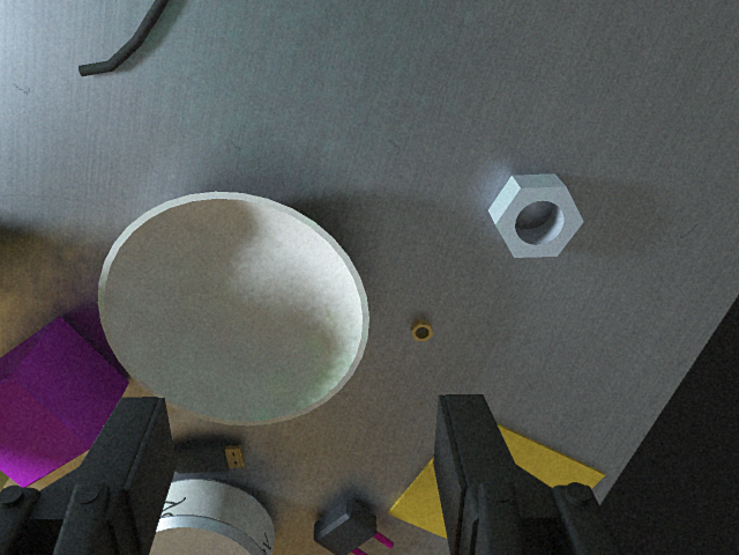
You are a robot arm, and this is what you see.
<question>How far away does the point at column 27, row 241 sit from the point where this was shot? Answer in a sentence.</question>
<answer>I'd estimate 28.8 centimeters.</answer>
<question>What distance is there between the bowl at pixel column 233, row 308 and the nut at pixel column 422, row 335? Tell me briefly.</question>
<answer>Just about 9.5 centimeters.</answer>
<question>For the block at pixel column 39, row 404 and the nut at pixel column 422, row 335, whose distance to the camera is larger? Answer in a sentence.</question>
<answer>It would be the nut.</answer>
<question>Could you estimate how far the plug at pixel column 207, row 457 is from the camera? Tell me briefly.</question>
<answer>About 34.2 centimeters.</answer>
<question>Where along the depth axis is the can at pixel column 213, row 522, counting from the camera? Tell me briefly.</question>
<answer>33.3 centimeters.</answer>
<question>Find the distance between the bowl at pixel column 233, row 308 and the camera. Answer in a sentence.</question>
<answer>I'd estimate 30.3 centimeters.</answer>
<question>Measure the straight-line distance from the block at pixel column 39, row 404 to the can at pixel column 213, row 522. Tell me briefly.</question>
<answer>approx 11.7 centimeters</answer>
<question>Measure the straight-line distance from the plug at pixel column 207, row 457 to the point at column 650, row 461. Tell me briefly.</question>
<answer>Just about 127.7 centimeters.</answer>
